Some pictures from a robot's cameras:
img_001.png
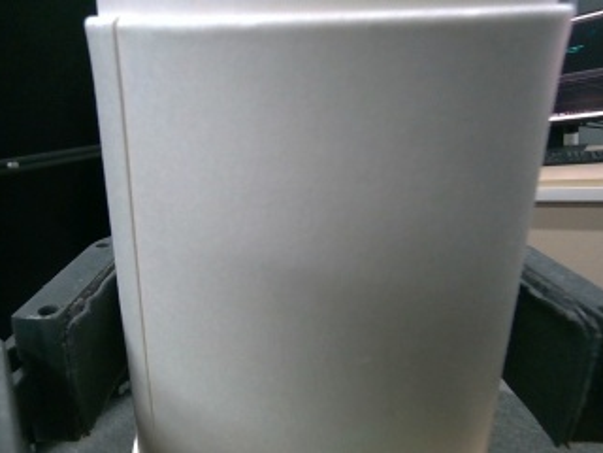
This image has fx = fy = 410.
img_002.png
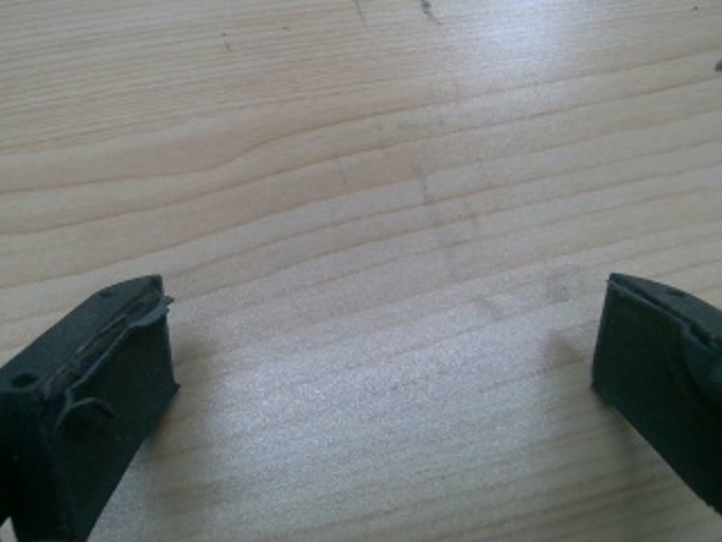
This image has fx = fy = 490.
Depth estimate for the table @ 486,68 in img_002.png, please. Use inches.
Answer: 5.8 in
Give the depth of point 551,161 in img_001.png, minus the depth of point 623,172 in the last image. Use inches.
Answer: 52.2 in
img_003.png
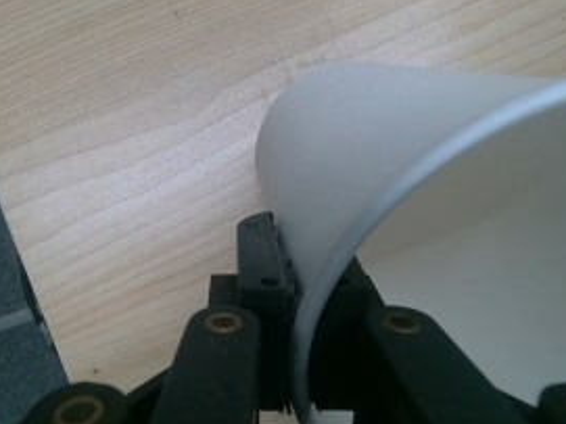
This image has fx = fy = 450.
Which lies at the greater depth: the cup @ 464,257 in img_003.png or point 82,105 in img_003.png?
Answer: point 82,105 in img_003.png
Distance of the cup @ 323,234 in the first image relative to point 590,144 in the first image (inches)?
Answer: 82.6 in
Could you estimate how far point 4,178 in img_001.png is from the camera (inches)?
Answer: 41.3 in
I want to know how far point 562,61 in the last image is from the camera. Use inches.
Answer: 8.3 in
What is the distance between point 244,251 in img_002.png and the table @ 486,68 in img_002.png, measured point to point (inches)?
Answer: 3.6 in
